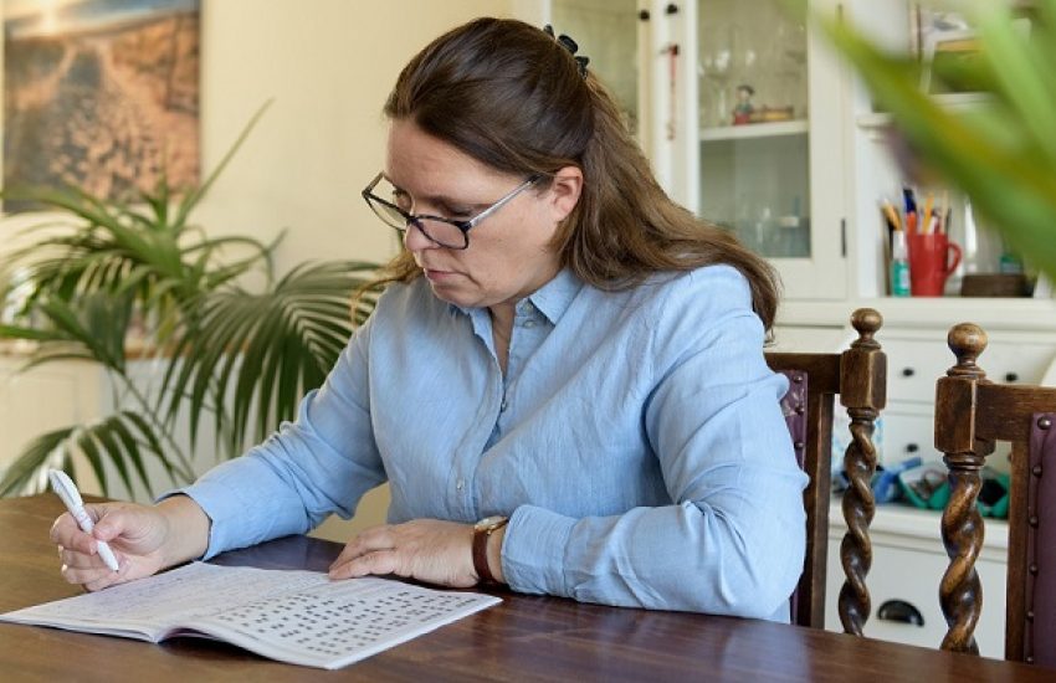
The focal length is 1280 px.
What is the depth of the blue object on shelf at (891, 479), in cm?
244.5
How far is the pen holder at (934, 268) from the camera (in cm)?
256.4
